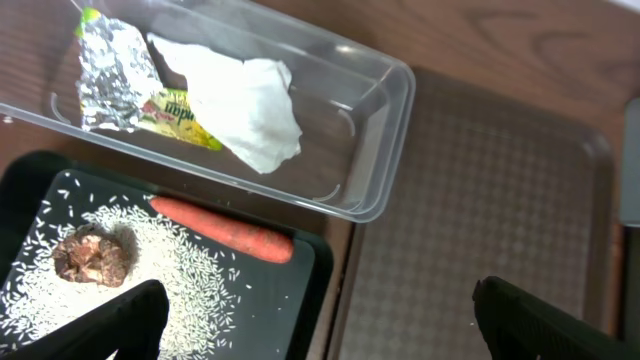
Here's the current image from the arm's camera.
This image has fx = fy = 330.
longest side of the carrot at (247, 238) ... 13.1 centimeters
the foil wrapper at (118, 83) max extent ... 9.5 centimeters
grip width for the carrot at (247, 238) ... 2.3 centimeters
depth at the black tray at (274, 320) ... 30.7 centimeters
